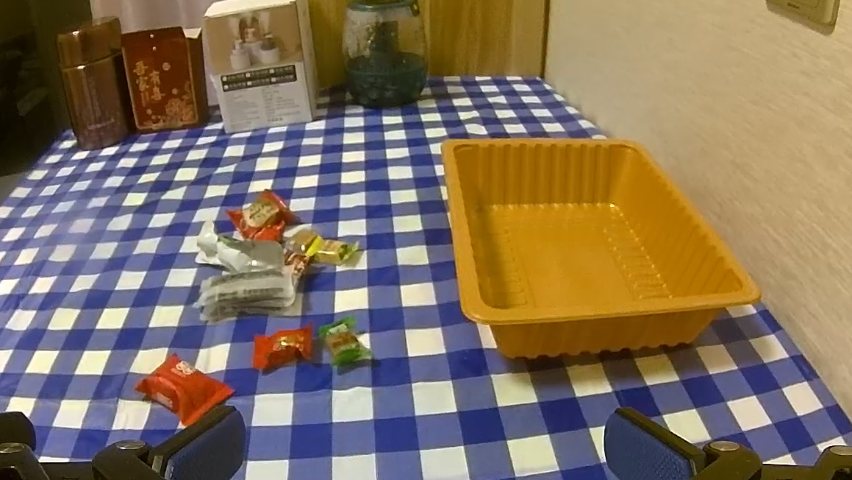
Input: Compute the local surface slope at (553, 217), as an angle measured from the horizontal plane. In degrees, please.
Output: around 2 deg
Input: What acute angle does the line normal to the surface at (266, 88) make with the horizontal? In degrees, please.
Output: around 1 deg
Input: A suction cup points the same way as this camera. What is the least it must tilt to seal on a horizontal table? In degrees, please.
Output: around 56 deg
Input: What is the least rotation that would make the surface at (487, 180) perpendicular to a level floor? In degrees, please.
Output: around 15 deg
